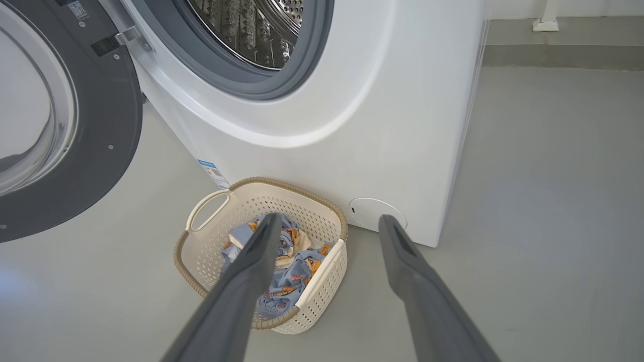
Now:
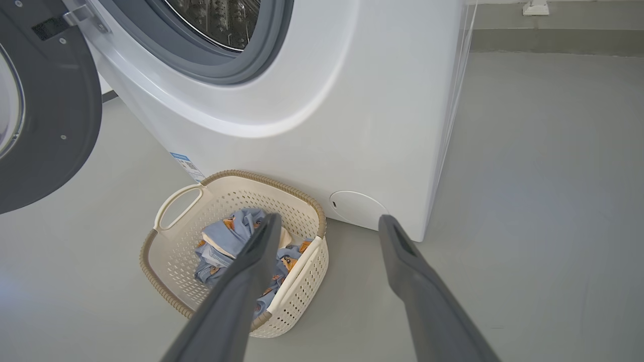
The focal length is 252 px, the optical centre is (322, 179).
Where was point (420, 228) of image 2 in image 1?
[436, 234]
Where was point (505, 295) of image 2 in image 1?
[517, 299]
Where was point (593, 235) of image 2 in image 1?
[602, 243]
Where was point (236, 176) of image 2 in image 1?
[261, 182]
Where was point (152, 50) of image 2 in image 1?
[192, 67]
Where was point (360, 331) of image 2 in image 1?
[378, 330]
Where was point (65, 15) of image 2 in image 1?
[116, 35]
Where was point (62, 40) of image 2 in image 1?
[116, 56]
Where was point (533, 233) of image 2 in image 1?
[544, 241]
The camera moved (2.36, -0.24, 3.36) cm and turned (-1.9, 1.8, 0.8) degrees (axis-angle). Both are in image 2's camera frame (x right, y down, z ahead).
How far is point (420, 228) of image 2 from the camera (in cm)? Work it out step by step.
Same point in image 1: (436, 234)
Lens distortion: small
Corrected for the turn = (436, 234) rotated by (1.9, -1.8, -0.8) degrees = (427, 223)
Shift in x = 427 - 420 = 7 px, too small to triangulate
Depth by eye: about 40.1 cm
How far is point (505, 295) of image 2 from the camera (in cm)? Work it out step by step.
Same point in image 1: (517, 299)
Lens distortion: small
Corrected for the turn = (517, 299) rotated by (1.9, -1.8, -0.8) degrees = (503, 284)
Shift in y = 284 - 295 = -11 px
Pixels from centre = 284 - 179 = 105 px
Depth = (focal length * move down - pixels from centre * move ahead) / shift = (252 * (-0.24) - 105 * 3.36) / (-11) = (-60.48 - 352.8) / (-11) = -413.28 / (-11) = 37.6 cm
